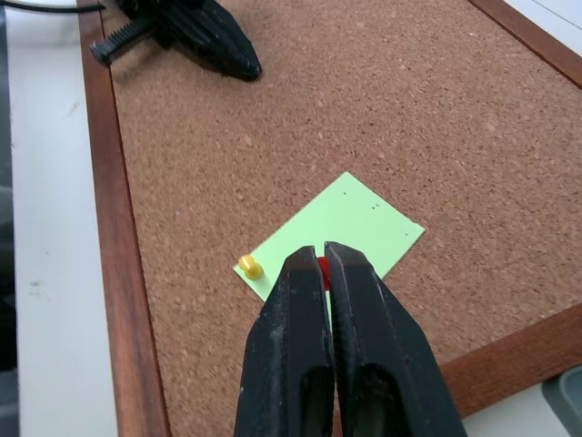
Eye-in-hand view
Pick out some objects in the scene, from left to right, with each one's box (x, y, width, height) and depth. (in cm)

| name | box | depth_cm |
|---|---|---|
| cork board | [113, 0, 469, 435] | 20.3 |
| green paper note | [235, 172, 189, 128] | 17.5 |
| yellow push pin | [238, 254, 25, 26] | 15.3 |

